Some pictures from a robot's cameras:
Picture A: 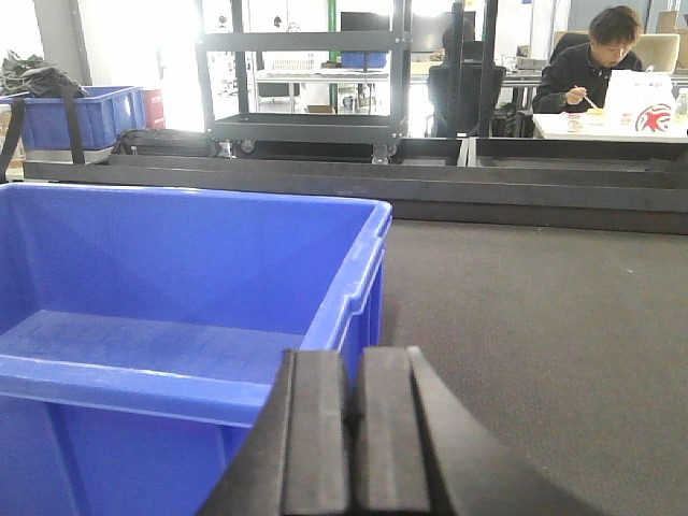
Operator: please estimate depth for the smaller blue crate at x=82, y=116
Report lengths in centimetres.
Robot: 153.4 centimetres.
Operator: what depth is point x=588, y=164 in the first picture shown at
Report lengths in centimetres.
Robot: 161.1 centimetres.
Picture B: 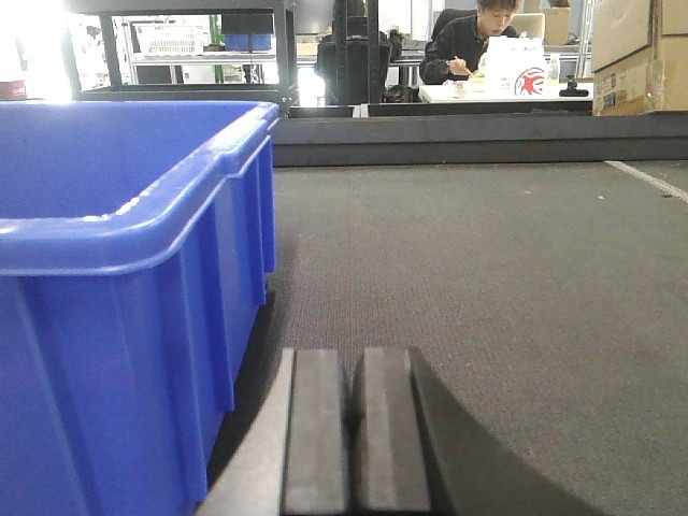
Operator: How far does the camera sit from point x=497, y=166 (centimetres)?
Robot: 90.1 centimetres.
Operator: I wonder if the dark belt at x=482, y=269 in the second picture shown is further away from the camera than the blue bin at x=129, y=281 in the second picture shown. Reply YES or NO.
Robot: YES.
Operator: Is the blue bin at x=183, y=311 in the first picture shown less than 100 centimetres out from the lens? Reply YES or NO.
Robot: YES.
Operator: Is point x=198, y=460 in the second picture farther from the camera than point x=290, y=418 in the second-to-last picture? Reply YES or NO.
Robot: YES.
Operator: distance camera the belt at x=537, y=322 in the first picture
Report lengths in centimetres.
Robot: 64.4 centimetres.
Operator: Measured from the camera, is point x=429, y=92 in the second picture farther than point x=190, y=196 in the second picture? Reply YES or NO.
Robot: YES.
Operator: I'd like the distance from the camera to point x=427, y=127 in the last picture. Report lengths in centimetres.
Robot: 89.8 centimetres.
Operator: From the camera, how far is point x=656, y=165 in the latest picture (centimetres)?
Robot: 87.8 centimetres.
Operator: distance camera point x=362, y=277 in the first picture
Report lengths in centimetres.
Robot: 38.1 centimetres.
